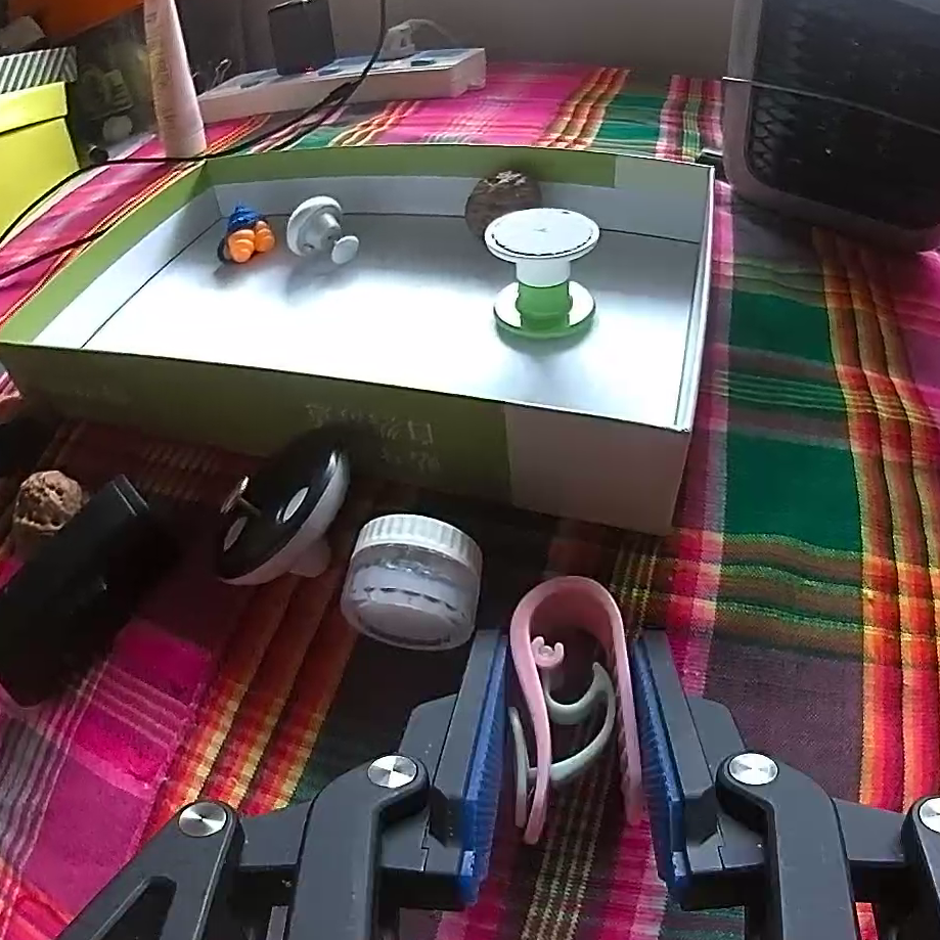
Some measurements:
<question>If a sideways scanning beam hits the small heater located at (858,98) after the black block located at (77,583), is it travelling toward the left or right?
A. right
B. left</question>
<answer>A.</answer>
<question>If the lens is focused on the small heater located at (858,98), should I tell the photographer to turn the focus farther or nearer to sharpen the small white jar located at (415,578)?
A. farther
B. nearer</question>
<answer>B.</answer>
<question>A person stands opposite the camera, facing it. Is 'reach right from the small heater located at (858,98)' the right advice for getting the small white jar located at (415,578)?
A. no
B. yes</question>
<answer>B.</answer>
<question>If this photo were flipped upside down, would the black block located at (77,583) appear below the small heater located at (858,98)?
A. no
B. yes</question>
<answer>A.</answer>
<question>Would pushing the black block located at (77,583) away from the small white jar located at (415,578) send it rightward in this image?
A. yes
B. no</question>
<answer>B.</answer>
